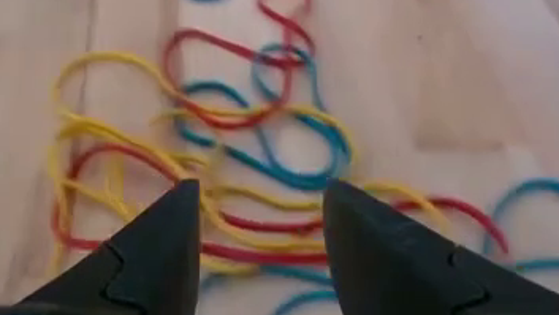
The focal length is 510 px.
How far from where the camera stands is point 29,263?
0.170 metres

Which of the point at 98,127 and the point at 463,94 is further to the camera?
the point at 463,94

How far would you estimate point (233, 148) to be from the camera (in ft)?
0.657

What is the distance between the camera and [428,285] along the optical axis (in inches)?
2.71

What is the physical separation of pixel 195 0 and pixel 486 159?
0.153 meters

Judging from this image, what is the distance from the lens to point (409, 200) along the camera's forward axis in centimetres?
19.1

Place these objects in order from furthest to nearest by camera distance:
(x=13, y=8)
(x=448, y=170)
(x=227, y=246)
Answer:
1. (x=13, y=8)
2. (x=448, y=170)
3. (x=227, y=246)

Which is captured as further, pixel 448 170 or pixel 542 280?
pixel 448 170

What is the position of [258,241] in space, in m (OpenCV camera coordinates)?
(-0.008, 0.028, 0.176)

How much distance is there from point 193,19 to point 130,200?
0.341ft

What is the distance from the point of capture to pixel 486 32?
24.5 centimetres

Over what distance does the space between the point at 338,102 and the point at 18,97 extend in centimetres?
13.9

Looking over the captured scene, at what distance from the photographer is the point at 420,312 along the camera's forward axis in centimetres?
7.1

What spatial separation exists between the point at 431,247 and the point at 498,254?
11.4 centimetres

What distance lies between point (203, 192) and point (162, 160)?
2.2 cm

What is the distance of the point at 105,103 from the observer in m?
0.212

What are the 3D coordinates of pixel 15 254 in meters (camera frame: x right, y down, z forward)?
(-0.092, 0.034, 0.171)

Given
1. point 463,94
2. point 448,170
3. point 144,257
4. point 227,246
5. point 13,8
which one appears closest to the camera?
point 144,257

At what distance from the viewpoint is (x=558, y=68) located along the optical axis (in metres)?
0.232

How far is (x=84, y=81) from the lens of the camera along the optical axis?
21.9cm

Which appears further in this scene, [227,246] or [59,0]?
[59,0]

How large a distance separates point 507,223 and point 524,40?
3.93 inches

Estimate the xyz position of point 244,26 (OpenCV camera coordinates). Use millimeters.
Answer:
(-17, -63, 243)
